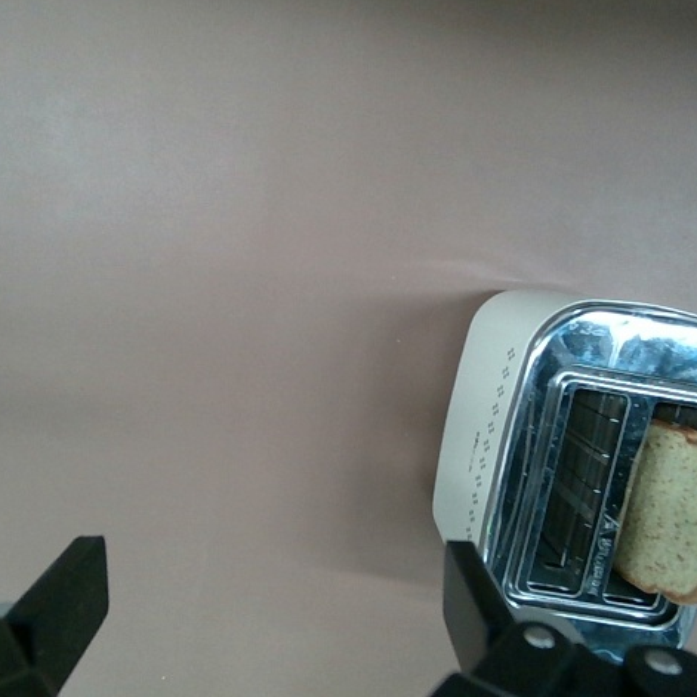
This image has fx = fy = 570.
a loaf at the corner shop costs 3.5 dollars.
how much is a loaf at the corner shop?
it costs 3.5 dollars.
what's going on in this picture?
a toaster with a slice of bread in one slot sits on a plain surface, with black gripper fingers at the bottom of the view.
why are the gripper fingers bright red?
they're not red, they're black.
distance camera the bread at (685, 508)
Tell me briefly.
34.4 cm from the camera.
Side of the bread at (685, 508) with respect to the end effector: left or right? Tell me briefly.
Easy: right.
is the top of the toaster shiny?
yes, it has a shiny metallic top.
